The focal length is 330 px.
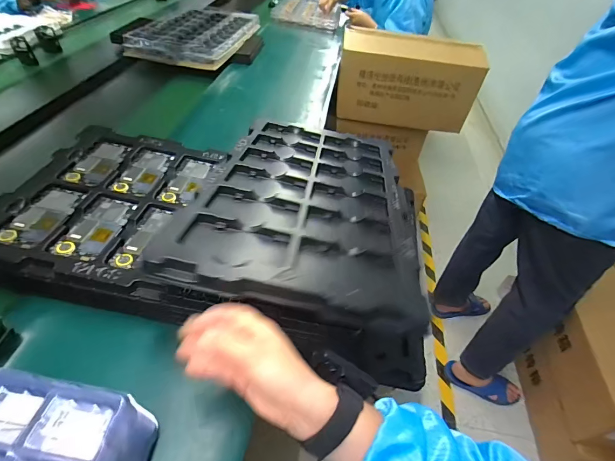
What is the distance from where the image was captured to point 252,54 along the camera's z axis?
119.6 cm

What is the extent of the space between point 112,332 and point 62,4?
167.4 centimetres

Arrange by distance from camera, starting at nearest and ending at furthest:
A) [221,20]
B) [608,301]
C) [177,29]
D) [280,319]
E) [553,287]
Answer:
1. [280,319]
2. [553,287]
3. [608,301]
4. [177,29]
5. [221,20]

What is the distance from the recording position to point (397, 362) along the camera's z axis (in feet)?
2.047

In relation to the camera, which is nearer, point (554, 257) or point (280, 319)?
point (280, 319)

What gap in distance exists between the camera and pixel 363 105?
53.18 inches

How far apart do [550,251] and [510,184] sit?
219mm

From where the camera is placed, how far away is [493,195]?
102.6 centimetres

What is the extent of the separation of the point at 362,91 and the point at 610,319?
112.3cm

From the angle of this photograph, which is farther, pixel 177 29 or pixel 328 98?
pixel 177 29

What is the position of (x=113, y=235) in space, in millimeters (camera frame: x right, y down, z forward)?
(-288, 7, 488)

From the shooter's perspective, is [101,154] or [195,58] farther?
[195,58]

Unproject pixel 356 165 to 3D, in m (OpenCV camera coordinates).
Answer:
(0.105, -0.139, 0.702)

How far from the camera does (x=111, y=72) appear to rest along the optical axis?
3.346ft

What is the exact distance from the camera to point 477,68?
1153mm

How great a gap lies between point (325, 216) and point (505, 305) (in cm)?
84.3

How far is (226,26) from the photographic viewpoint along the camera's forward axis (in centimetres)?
124.3

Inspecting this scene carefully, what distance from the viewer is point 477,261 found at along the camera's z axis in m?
1.208

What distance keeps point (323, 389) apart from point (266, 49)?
1269mm

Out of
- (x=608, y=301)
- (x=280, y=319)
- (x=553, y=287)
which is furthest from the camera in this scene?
(x=608, y=301)

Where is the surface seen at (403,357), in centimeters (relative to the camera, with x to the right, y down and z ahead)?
(18.4, 24.2, 62.4)

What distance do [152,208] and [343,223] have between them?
312 mm

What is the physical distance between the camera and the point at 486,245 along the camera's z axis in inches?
43.89
